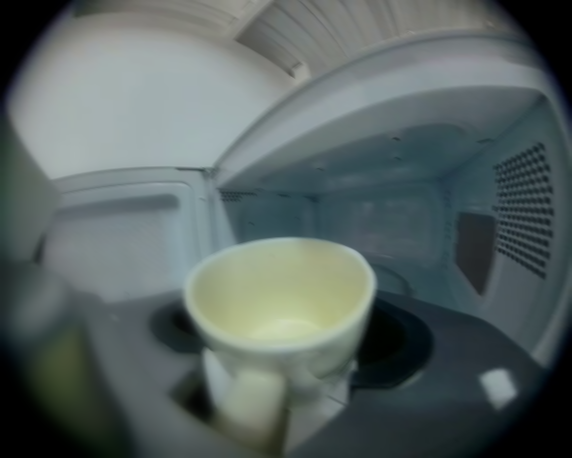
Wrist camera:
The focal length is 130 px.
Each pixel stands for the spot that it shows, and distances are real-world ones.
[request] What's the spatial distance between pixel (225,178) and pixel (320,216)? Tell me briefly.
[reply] roughly 27.3 cm
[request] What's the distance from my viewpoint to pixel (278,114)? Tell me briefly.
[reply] Estimated at 7.1 cm.
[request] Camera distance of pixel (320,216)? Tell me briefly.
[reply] Depth: 35.9 cm.
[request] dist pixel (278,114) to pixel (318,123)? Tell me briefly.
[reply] Roughly 3.3 cm.
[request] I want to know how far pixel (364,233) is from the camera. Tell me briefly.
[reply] 28.6 cm from the camera.
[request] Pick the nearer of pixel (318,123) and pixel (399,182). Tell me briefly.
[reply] Pixel (318,123), I think.
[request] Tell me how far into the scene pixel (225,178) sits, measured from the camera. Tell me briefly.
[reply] I'd say 14.1 cm.
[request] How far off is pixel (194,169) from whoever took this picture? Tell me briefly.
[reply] About 15.0 cm from the camera.
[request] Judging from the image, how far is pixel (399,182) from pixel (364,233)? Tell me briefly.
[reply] Around 13.4 cm.
